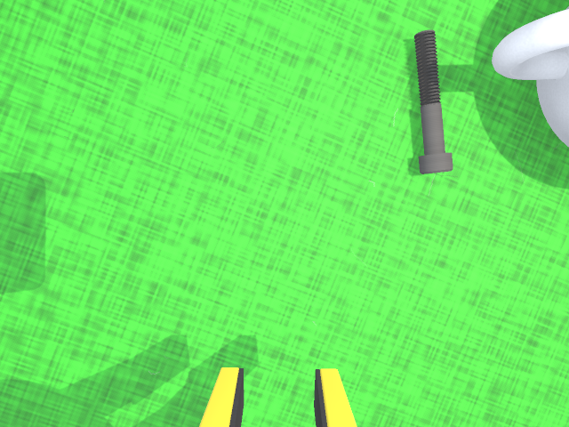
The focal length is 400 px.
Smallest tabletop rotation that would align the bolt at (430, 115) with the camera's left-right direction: 84°
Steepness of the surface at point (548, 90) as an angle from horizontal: 78°
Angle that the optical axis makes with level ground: 84°
